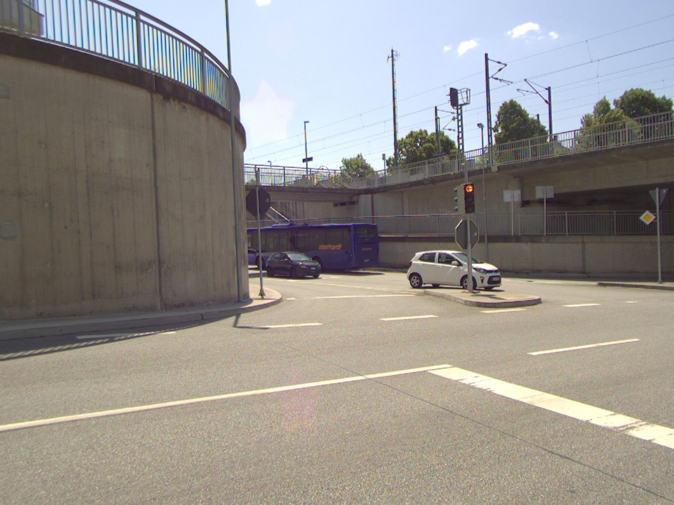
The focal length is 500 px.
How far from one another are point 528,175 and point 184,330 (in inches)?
1102

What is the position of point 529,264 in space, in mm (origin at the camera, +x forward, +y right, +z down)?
(29343, 10808, 620)

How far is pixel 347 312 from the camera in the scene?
1097 cm

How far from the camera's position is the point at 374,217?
126 feet

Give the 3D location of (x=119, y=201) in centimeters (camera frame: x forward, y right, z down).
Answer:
(982, -437, -100)

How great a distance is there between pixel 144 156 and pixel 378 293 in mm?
8296

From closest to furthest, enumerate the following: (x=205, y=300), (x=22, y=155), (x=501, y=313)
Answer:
(x=22, y=155)
(x=501, y=313)
(x=205, y=300)

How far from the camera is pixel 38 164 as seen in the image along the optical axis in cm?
850

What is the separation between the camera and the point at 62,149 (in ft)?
29.0

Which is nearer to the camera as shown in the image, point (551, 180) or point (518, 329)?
point (518, 329)

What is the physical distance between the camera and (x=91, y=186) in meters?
9.30

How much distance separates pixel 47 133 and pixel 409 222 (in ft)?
102

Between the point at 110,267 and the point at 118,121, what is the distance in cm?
282

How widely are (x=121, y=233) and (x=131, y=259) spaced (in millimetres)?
567

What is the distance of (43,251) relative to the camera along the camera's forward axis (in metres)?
8.57

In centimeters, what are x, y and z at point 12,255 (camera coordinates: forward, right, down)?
(817, -550, 6)

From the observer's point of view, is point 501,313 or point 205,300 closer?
point 501,313

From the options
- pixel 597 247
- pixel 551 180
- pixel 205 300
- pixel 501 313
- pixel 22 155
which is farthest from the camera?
pixel 551 180

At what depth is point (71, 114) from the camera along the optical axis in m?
8.99

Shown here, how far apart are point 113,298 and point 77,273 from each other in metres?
0.88

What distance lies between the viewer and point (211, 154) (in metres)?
13.0

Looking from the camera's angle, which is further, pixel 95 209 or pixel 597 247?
pixel 597 247

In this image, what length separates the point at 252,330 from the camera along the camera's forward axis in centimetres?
830
